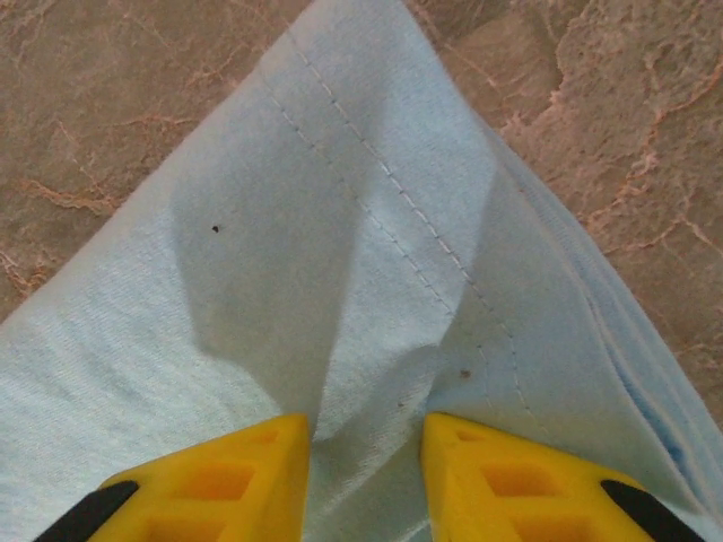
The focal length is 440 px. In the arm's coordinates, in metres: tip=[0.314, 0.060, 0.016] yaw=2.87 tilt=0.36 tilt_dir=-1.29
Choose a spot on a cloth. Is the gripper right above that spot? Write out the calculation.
Cloth: at (390, 276)
Spot straight below the gripper: (367, 433)
Gap right in the picture ≈ 0.005 m
Gap up in the picture ≈ 0.035 m
Picture right, in the arm's axes = (cos(yaw), sin(yaw)) = (cos(2.87), sin(2.87)) = (-0.963, 0.268)
Picture up, in the arm's axes = (-sin(yaw), cos(yaw)) = (-0.268, -0.963)
Move = gap right × picture right + gap up × picture up = 0.005 × (-0.963, 0.268) + 0.035 × (-0.268, -0.963) = (-0.014, -0.032) m
Target = tip + move = (0.314, 0.060) + (-0.014, -0.032) = (0.300, 0.028) m
Distance to move = √((-0.014)² + (-0.032)²) = 0.035 m
Lined up (within 0.02 m)? 0.035 ≥ 0.02, so no
